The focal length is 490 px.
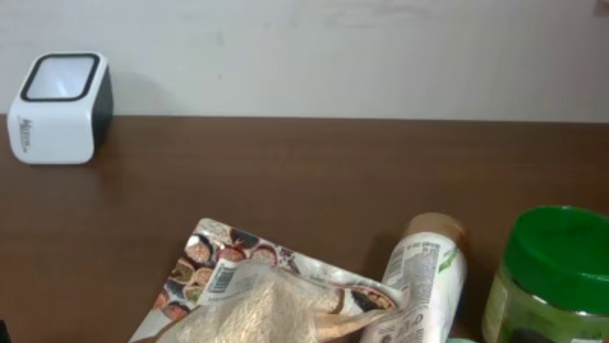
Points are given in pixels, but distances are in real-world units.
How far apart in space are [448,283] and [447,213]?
15.9 centimetres

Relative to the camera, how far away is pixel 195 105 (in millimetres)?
624

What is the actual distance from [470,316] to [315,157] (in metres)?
0.247

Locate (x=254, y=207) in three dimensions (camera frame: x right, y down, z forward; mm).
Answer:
(-47, 32, 446)

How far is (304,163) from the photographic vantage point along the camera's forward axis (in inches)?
20.64

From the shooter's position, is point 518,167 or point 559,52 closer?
point 518,167

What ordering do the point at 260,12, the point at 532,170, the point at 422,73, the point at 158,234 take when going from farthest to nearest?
the point at 422,73, the point at 260,12, the point at 532,170, the point at 158,234

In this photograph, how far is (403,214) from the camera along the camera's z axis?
17.58 inches

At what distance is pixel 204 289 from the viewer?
1.046 ft

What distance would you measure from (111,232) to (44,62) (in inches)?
10.24

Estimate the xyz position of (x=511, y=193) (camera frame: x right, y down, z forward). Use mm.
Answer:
(190, 21, 486)

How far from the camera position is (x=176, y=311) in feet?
0.997

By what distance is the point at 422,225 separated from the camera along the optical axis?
13.75 inches

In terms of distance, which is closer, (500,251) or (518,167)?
(500,251)

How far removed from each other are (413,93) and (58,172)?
16.63 inches

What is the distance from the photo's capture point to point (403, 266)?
1.054ft

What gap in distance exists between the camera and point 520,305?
0.279 metres

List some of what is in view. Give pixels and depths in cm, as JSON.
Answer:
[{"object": "green-lidded jar", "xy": [568, 283], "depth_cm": 25.7}, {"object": "white barcode scanner", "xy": [59, 110], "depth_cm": 47.9}, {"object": "white tube", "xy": [409, 334], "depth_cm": 27.0}]
